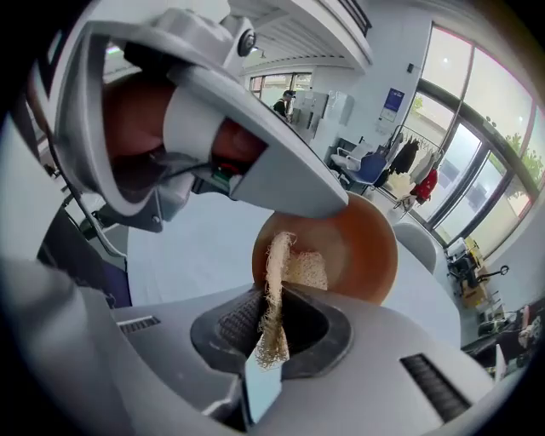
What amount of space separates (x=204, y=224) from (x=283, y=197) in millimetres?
968

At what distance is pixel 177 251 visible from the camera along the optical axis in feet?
2.24

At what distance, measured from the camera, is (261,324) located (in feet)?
0.22

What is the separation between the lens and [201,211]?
0.95 metres

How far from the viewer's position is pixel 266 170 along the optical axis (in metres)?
0.06

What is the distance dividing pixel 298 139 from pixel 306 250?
113 mm

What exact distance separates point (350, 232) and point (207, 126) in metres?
0.15

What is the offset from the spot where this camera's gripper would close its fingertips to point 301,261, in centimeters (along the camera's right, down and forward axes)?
(3.5, -0.9, 2.4)

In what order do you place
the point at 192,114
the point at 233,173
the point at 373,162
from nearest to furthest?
the point at 192,114 < the point at 233,173 < the point at 373,162

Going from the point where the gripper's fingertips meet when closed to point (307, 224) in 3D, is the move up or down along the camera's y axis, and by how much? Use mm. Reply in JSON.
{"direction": "up", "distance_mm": 47}

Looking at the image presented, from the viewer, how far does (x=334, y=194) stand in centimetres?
7.7

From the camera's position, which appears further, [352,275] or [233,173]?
[352,275]

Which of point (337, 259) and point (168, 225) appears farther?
point (168, 225)

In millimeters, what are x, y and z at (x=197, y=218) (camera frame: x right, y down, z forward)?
(-591, -5, 900)

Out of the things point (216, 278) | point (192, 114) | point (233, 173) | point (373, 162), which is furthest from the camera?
point (373, 162)

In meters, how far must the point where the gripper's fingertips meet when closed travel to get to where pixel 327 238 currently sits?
0.08

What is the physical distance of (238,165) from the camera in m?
0.07

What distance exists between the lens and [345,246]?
13.2cm

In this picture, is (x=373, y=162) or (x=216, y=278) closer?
(x=216, y=278)

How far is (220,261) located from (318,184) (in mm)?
819

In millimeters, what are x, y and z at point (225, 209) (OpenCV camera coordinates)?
(-415, -77, 1028)

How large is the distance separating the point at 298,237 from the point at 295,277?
41 millimetres

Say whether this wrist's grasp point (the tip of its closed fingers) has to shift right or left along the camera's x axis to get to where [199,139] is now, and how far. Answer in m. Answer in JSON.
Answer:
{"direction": "left", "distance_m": 0.031}

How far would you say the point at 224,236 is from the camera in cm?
87.1

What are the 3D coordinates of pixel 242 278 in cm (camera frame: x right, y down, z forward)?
(-19.6, 35.4, 71.7)

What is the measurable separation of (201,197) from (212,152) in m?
1.18

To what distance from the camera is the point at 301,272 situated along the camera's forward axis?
0.12m
